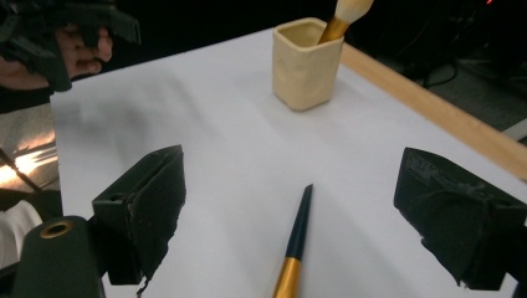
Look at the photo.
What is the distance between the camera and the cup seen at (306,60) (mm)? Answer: Around 356 millimeters.
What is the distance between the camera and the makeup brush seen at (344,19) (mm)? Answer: Around 343 millimeters.
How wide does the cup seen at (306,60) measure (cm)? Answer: About 9.6 centimeters.
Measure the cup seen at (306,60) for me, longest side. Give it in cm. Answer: Approximately 13.7 centimeters.
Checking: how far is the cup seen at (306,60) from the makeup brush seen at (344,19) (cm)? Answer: Looks like 6.9 centimeters.
